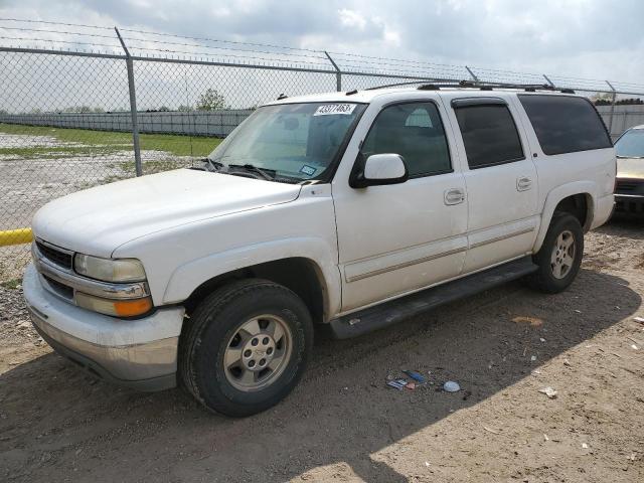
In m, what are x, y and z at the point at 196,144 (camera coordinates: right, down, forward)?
(-5.05, -3.91, 21.89)

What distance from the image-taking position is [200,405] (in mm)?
3359

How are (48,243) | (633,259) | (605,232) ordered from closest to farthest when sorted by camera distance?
(48,243) → (633,259) → (605,232)

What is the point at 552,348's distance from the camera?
4297mm

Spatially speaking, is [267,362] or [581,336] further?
[581,336]

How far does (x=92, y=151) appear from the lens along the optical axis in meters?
21.5

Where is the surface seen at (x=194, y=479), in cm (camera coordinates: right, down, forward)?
(-66, 123, 280)

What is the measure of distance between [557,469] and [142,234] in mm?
2502

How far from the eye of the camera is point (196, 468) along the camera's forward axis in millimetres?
2883

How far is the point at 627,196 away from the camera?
26.8 ft

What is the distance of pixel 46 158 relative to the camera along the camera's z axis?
19094 mm

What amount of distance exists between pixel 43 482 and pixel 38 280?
49.7 inches

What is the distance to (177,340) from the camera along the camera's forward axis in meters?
2.91

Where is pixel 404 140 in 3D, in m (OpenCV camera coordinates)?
(0.59, -0.73, 3.92)

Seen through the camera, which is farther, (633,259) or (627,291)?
(633,259)

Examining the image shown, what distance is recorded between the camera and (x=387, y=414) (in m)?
3.39

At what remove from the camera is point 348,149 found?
356 cm

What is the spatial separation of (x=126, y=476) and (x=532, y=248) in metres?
3.87

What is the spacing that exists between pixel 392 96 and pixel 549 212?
2074mm

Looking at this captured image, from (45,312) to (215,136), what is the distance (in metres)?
15.3

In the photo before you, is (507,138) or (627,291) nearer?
(507,138)

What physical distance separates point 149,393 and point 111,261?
1272 millimetres

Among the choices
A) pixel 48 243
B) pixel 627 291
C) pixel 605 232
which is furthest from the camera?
pixel 605 232
